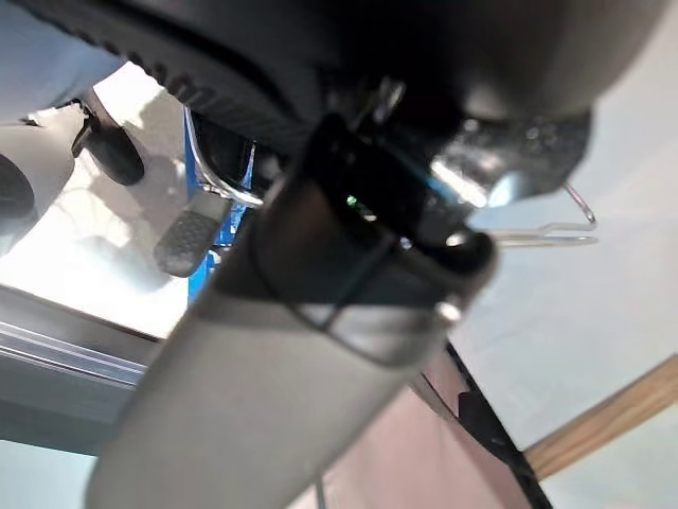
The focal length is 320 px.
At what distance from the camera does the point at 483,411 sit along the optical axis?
0.964 feet

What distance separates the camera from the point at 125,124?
491 millimetres

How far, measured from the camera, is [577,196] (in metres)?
0.32

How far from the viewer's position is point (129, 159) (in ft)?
1.68

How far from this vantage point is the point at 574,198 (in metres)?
0.32

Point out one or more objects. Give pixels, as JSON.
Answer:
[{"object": "wire handle", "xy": [225, 189]}]

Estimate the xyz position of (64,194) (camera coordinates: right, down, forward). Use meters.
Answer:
(-0.469, -0.124, 0.530)

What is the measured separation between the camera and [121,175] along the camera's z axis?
523mm

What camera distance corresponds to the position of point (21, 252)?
0.57 meters

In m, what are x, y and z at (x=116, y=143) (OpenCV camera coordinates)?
(-0.355, -0.194, 0.495)

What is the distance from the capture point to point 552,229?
0.33 m
